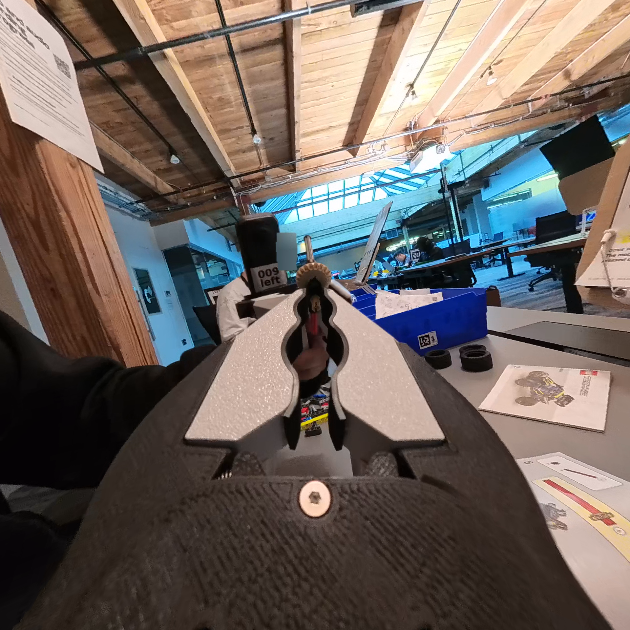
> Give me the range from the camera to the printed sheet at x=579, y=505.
16.8 cm
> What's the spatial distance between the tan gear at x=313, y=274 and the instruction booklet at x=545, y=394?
34.3 cm
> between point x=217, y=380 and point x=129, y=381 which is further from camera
point x=129, y=381
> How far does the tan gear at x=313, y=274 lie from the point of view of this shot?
14.6 cm
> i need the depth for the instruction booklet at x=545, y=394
31.4 cm
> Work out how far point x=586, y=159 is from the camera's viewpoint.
142.3 cm
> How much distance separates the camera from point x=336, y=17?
265.1 cm
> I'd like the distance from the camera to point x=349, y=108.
412.5 cm
